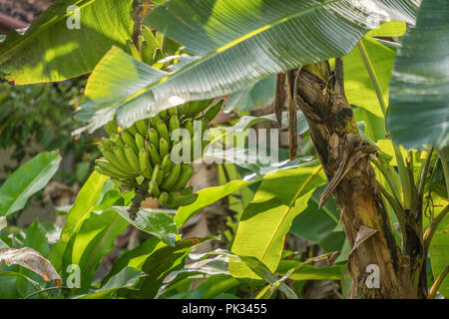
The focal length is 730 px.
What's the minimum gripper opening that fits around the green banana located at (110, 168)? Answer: It's about 0.04 m across.
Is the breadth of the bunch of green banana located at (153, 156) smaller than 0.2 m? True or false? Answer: False.
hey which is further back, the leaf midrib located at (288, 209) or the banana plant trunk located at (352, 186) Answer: It would be the leaf midrib.
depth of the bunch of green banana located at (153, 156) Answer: 2.61 m from the camera.
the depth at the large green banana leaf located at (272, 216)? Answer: Approximately 3.06 m.
